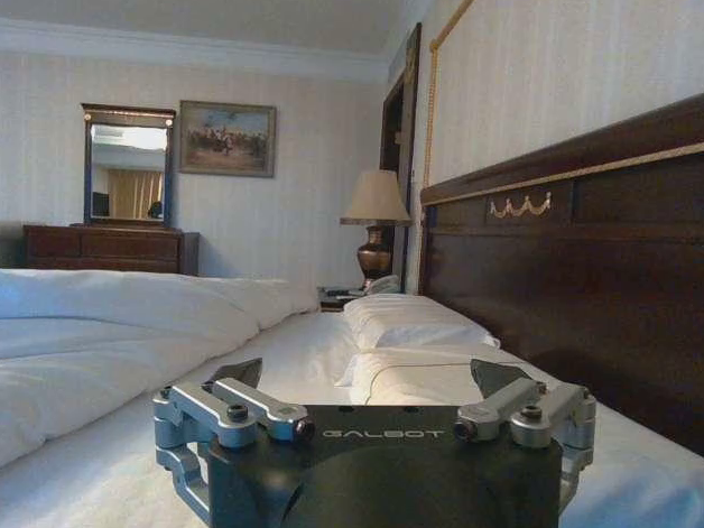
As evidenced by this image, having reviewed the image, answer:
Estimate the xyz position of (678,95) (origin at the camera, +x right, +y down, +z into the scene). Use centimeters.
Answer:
(56.8, -29.3, 76.6)

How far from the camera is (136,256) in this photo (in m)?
3.22

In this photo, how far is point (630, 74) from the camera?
88.2cm

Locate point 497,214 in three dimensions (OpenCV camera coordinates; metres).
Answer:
(0.443, -0.150, 1.346)

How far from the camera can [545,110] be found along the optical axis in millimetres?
1192

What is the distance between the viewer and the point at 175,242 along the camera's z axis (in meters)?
3.25

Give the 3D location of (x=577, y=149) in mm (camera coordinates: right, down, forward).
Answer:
(488, -247, 950)

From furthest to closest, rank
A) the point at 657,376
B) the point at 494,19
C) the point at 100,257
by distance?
the point at 100,257 > the point at 494,19 > the point at 657,376

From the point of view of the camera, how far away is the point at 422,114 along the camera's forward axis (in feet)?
8.26

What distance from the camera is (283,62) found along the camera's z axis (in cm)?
367.9

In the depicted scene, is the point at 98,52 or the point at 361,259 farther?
the point at 98,52

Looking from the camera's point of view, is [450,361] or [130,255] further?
[130,255]

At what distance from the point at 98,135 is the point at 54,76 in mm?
573

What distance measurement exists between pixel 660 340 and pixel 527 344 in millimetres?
437

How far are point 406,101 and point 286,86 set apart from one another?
1.34 metres

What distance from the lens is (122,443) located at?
28.21 inches

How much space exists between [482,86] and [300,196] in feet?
7.67

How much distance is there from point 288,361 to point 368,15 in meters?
2.74

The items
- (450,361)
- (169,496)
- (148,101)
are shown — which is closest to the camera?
(169,496)

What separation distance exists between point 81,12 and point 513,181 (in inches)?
138.74

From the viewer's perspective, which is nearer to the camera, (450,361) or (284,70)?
(450,361)

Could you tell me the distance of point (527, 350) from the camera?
1155mm

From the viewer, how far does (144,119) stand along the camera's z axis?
354.0 centimetres
